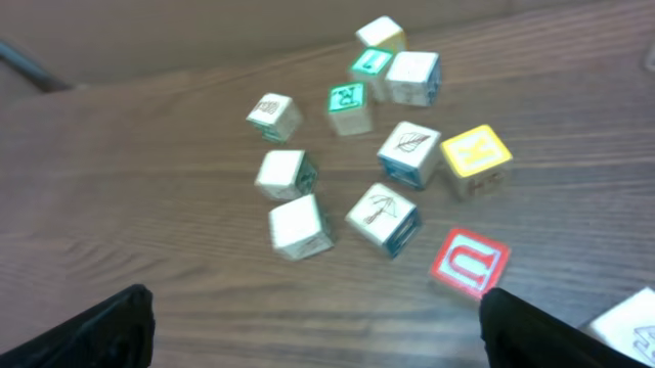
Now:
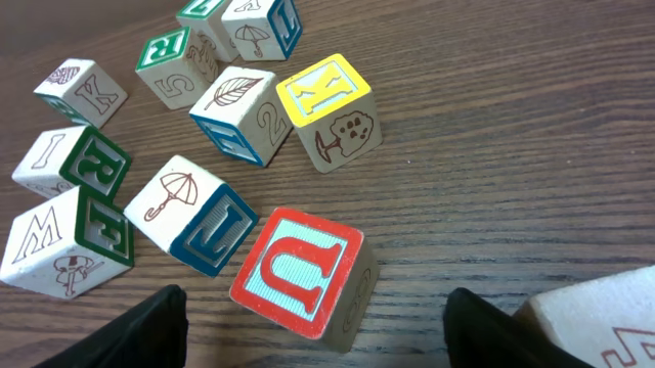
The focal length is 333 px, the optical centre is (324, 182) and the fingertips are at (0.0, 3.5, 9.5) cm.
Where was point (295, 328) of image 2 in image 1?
[472, 293]
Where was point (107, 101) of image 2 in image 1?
[293, 124]
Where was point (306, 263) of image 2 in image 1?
[476, 261]
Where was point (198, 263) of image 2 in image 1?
[391, 250]
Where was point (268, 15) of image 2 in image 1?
[425, 81]
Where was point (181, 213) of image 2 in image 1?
[389, 221]
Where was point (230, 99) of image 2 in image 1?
[410, 148]
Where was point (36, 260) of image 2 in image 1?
[300, 237]
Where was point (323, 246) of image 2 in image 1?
[486, 253]
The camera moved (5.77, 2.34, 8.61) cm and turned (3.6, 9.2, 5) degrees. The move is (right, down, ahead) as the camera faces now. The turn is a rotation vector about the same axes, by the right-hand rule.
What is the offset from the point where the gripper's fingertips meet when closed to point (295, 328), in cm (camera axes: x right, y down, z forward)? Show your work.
Same point in image 1: (472, 293)
Lens distortion: small
With the camera's turn undone = (472, 293) rotated by (-3.6, -9.2, -5) degrees = (424, 299)
Shift in x = 424 - 295 = 129 px
Pixels from centre = 424 - 324 = 100 px
Depth = (focal length · move right - pixels from centre · move ahead) / shift = (333 · 5.77 - 100 · 8.61) / 129 = (1921.41 - 861) / 129 = 1060.41 / 129 = 8.2 cm
Right of the camera = (x - centre x) · depth / focal length = (295 - 324) · 8.2 / 333 = -0.7 cm
Down from the camera = (y - centre y) · depth / focal length = (328 - 182) · 8.2 / 333 = 3.6 cm
From the fingertips = (right, down, depth) - fingertips = (-0.7, 3.6, 8.2) - (0.0, 3.5, 9.5) = (-0.7, 0.1, -1.3) cm
If I closed now, would that point be between the fingertips? yes
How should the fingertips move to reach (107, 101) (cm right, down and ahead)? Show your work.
Same point in image 1: (293, 124)
Lens distortion: small
With the camera's turn undone = (293, 124) rotated by (-3.6, -9.2, -5) degrees = (234, 149)
Shift in x = 234 - 107 = 127 px
Pixels from centre = 234 - 324 = -90 px
Depth = (focal length · move right - pixels from centre · move ahead) / shift = (333 · 5.77 - (-90) · 8.61) / 127 = (1921.41 - (-774.9)) / 127 = 2696.31 / 127 = 21.2 cm
Right of the camera = (x - centre x) · depth / focal length = (107 - 324) · 21.2 / 333 = -13.8 cm
Down from the camera = (y - centre y) · depth / focal length = (101 - 182) · 21.2 / 333 = -5.2 cm
From the fingertips = (right, down, depth) - fingertips = (-13.8, -5.2, 21.2) - (0.0, 3.5, 9.5) = (-13.8, -8.7, 11.7) cm
If I closed now, would that point be between the fingertips? no
